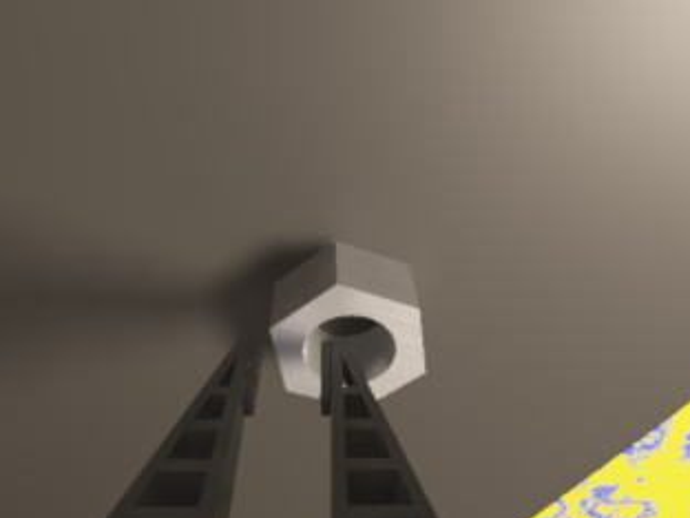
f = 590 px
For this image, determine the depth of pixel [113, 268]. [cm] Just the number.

16.4

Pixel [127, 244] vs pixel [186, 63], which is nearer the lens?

pixel [186, 63]

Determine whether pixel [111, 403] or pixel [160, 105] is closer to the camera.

pixel [160, 105]

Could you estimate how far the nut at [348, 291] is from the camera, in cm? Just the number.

14.6

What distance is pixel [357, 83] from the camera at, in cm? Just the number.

13.8

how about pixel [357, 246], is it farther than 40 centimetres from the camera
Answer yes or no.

No.

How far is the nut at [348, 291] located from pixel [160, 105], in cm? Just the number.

6.3

